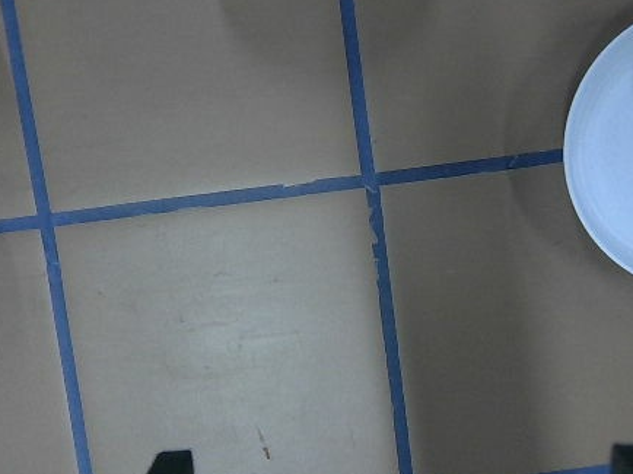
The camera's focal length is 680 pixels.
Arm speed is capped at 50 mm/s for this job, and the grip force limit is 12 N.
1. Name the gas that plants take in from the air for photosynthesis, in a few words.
Carbon dioxide
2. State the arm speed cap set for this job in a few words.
50 mm/s
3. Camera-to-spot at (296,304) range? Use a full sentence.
The depth of the spot at (296,304) is 504 mm.
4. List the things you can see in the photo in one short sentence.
There is a beige surface marked with a grid of blue lines, part of a round white dish, and two dark gripper tips at the bottom edge.
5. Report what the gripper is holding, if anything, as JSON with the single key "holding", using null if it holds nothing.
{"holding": null}
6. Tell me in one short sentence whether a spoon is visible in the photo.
No, there is no spoon visible in the photo.
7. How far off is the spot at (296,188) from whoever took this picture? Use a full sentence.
The depth of the spot at (296,188) is 493 mm.
